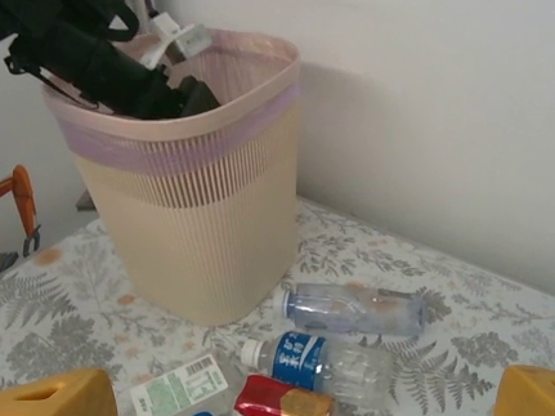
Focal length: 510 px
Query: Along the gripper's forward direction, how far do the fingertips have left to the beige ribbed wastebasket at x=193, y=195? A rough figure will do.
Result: roughly 40cm
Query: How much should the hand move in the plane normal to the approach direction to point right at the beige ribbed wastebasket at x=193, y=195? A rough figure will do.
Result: left by 11cm / down by 14cm
